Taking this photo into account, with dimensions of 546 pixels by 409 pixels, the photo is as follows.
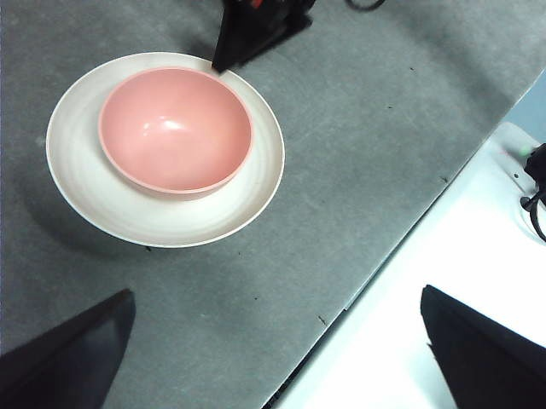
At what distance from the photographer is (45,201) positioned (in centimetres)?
32.2

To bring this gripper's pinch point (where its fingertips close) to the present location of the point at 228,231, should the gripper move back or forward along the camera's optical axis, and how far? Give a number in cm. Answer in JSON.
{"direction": "forward", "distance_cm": 20.1}

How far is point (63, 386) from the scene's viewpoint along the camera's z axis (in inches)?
3.48

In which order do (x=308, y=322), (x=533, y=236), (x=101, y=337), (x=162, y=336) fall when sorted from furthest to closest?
(x=533, y=236)
(x=308, y=322)
(x=162, y=336)
(x=101, y=337)

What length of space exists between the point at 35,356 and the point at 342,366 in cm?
28.2

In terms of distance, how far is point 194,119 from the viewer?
1.229ft

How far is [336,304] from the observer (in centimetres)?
34.3

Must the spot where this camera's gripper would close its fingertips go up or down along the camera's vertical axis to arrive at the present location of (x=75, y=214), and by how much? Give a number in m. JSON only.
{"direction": "up", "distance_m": 0.022}

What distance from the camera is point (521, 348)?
0.08 metres

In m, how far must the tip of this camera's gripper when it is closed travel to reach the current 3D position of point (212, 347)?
0.20

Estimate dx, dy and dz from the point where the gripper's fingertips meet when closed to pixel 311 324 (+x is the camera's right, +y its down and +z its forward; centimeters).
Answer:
(2.7, 7.2, 20.7)

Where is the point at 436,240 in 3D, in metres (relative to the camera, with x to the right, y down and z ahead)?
(0.161, 0.037, 0.398)

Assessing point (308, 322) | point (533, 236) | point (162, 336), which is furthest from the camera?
point (533, 236)

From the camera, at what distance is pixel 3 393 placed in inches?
2.85

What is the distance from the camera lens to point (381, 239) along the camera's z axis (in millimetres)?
383

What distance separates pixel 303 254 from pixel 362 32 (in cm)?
32.1

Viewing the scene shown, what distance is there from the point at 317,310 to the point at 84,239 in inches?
8.01

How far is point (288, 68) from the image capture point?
0.45 m

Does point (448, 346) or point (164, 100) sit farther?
point (164, 100)

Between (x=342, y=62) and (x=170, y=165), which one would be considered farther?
(x=342, y=62)

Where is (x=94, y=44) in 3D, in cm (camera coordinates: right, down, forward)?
(-18.8, -16.4, 39.6)

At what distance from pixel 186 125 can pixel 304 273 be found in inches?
7.17

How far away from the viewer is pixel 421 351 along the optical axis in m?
0.34

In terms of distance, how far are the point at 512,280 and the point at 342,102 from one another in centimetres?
26.1

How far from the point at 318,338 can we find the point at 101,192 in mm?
220

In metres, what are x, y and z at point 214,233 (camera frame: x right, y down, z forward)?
(-0.055, 0.024, 0.329)

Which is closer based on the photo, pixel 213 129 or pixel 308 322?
pixel 308 322
